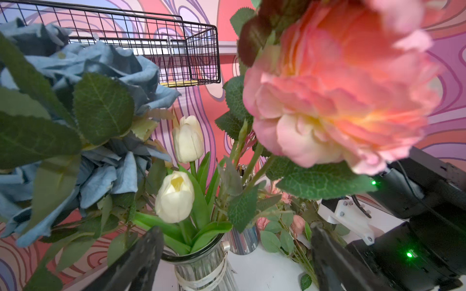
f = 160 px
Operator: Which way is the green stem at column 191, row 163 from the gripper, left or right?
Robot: Left.
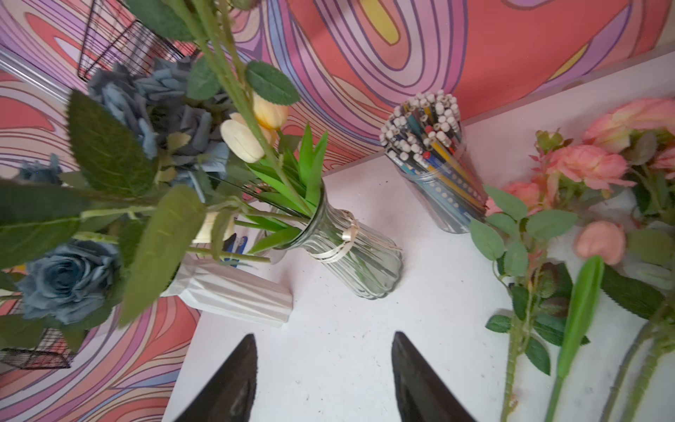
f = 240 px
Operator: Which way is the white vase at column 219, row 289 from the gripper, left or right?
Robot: Left.
